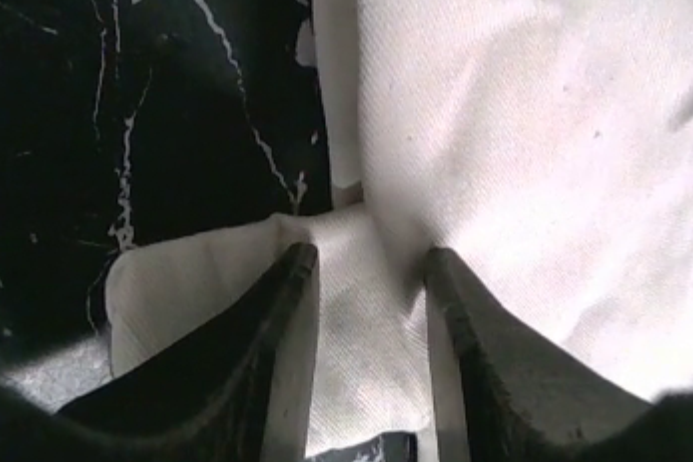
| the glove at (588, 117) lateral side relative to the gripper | right |
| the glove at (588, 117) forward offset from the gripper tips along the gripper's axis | 2.8 cm |
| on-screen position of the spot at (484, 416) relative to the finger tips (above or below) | below |
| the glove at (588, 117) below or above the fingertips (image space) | above |
